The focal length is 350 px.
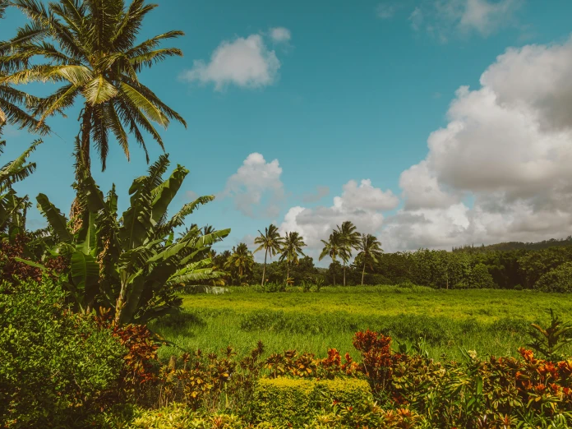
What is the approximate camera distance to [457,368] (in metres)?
4.27

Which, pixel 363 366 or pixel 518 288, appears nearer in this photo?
pixel 363 366

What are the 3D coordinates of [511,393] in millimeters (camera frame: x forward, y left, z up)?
(3469, -2275, -1803)

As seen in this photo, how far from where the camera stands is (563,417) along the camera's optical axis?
9.95 feet

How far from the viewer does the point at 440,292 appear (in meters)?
37.8

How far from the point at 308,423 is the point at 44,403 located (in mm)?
2717

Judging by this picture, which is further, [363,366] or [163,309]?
[163,309]

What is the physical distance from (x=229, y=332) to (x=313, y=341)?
3392mm

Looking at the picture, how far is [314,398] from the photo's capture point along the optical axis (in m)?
4.20

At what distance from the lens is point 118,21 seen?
1149 cm

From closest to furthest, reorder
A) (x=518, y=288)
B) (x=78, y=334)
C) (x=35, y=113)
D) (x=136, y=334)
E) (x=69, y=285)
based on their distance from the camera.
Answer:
(x=78, y=334) < (x=136, y=334) < (x=69, y=285) < (x=35, y=113) < (x=518, y=288)

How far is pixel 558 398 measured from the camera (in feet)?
10.5

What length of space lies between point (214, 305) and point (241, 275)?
94.4 feet

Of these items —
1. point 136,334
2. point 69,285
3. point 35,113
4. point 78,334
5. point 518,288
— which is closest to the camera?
point 78,334

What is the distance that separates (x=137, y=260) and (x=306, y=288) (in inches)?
1388

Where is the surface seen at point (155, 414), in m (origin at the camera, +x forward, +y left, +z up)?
(4.00, 1.50, -2.30)

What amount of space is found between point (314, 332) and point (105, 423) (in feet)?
31.3

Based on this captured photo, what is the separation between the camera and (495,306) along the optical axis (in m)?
22.7

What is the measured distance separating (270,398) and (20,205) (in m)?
10.4

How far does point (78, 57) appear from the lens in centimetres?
1207

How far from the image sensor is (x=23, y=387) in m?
2.99

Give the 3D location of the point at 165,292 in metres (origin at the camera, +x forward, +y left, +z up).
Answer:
(9.14, 3.16, -2.04)

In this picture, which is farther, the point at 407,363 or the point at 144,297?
the point at 144,297
